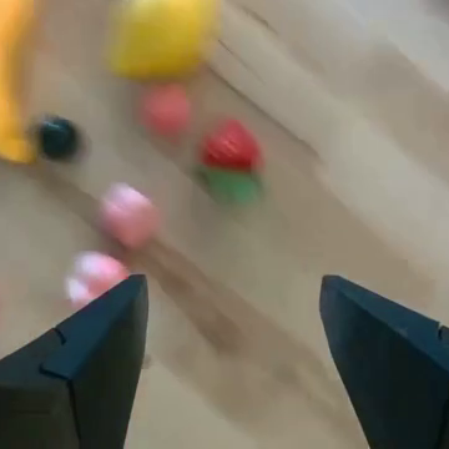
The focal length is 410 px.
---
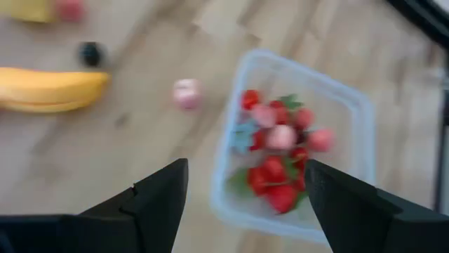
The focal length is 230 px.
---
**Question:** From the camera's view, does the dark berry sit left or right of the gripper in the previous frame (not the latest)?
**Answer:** left

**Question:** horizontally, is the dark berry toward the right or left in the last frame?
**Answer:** left

